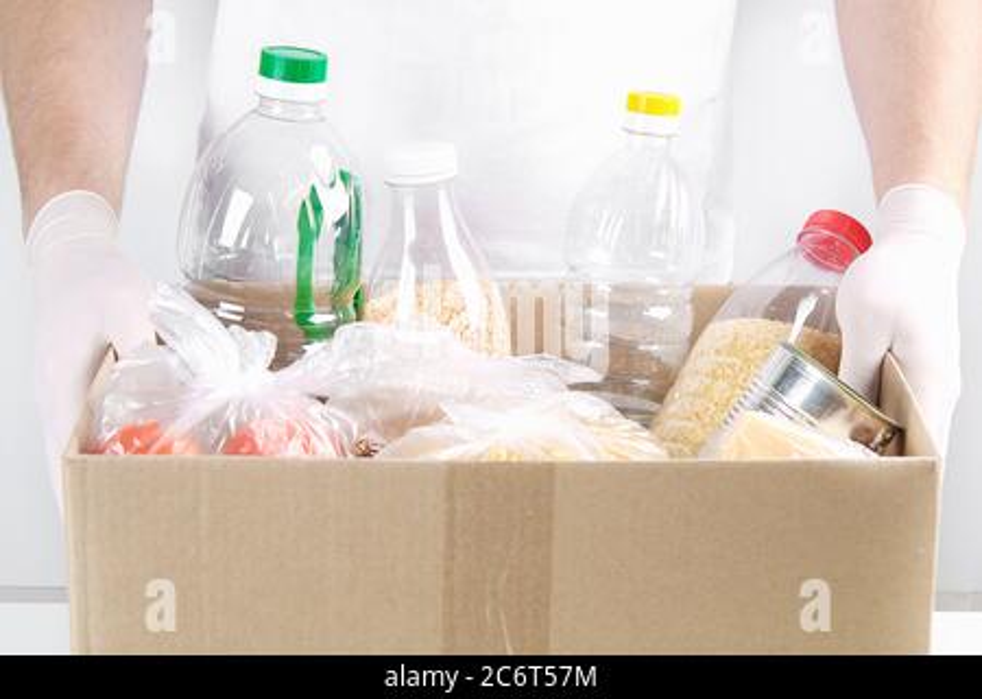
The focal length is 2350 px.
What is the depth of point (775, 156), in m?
1.839
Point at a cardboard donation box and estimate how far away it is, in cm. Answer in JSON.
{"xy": [509, 553], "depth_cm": 100.7}
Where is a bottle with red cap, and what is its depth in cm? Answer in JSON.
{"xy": [762, 328], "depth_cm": 121.0}
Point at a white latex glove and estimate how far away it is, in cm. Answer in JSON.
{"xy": [79, 309], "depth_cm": 120.5}
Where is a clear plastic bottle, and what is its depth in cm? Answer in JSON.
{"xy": [636, 258], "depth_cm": 138.4}
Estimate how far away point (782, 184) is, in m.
1.834
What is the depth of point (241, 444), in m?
1.060
